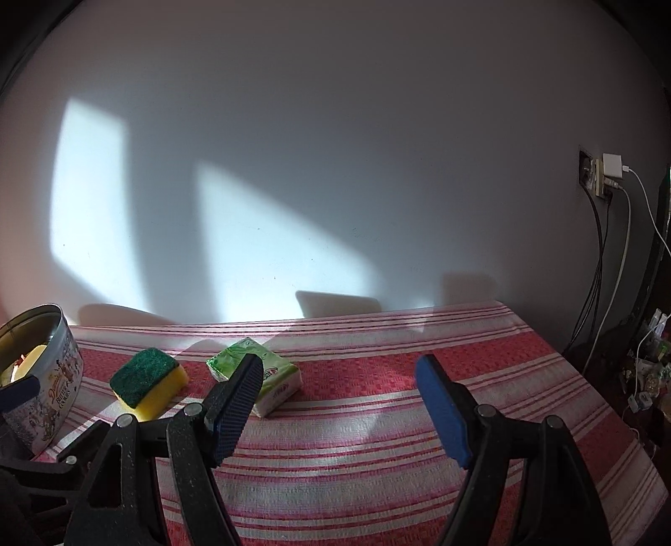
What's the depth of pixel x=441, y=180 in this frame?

10.8 in

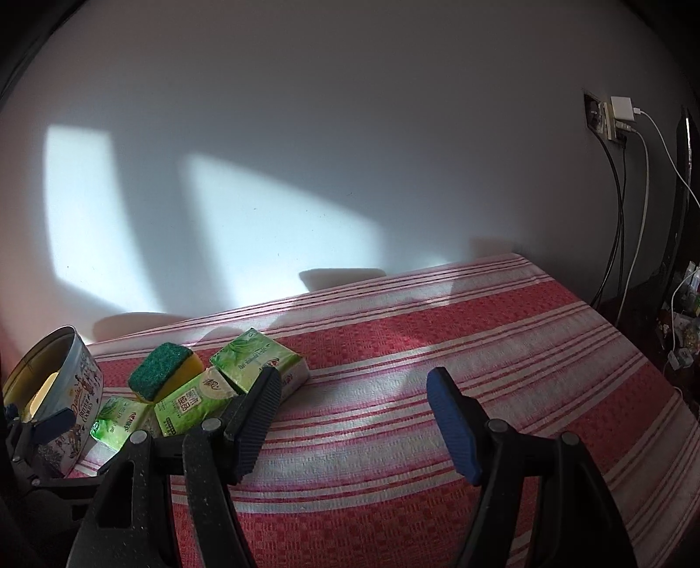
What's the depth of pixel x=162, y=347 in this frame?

8.5 in

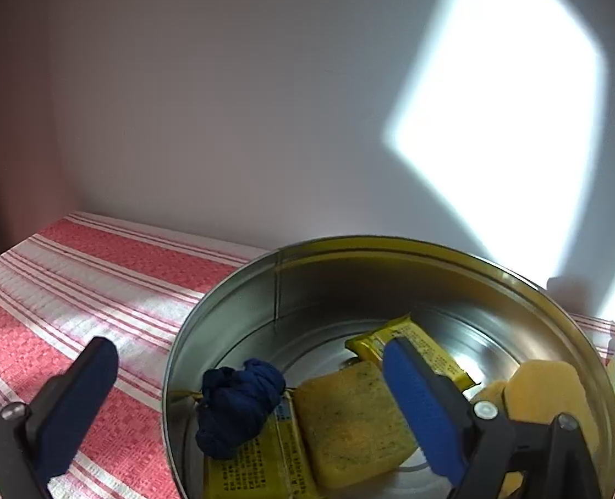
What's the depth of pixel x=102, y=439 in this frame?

5.8 in

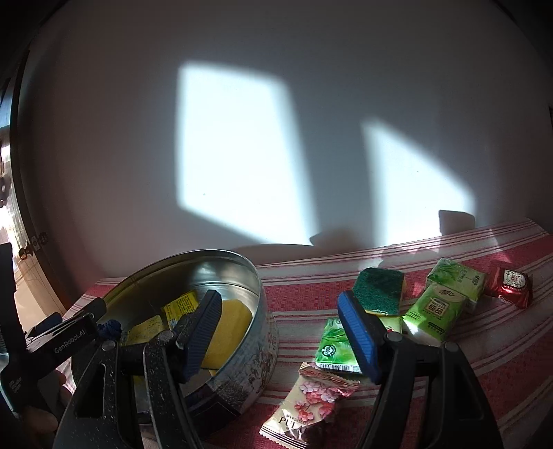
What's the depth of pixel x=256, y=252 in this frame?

14.4 in

